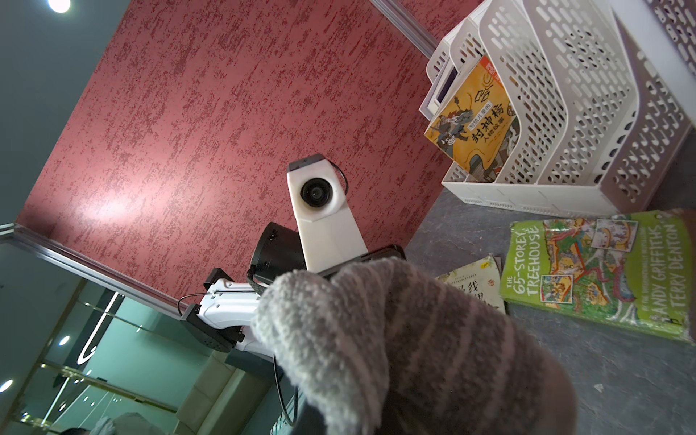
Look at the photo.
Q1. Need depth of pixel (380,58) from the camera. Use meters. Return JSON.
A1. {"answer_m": 0.717}

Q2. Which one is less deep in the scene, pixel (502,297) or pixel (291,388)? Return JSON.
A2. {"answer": "pixel (291,388)"}

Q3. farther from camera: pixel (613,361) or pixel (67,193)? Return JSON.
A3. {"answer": "pixel (67,193)"}

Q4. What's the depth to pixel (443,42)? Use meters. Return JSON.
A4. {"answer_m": 0.563}

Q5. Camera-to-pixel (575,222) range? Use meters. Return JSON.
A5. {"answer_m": 0.356}

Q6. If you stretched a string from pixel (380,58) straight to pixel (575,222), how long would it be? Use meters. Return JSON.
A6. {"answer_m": 0.610}

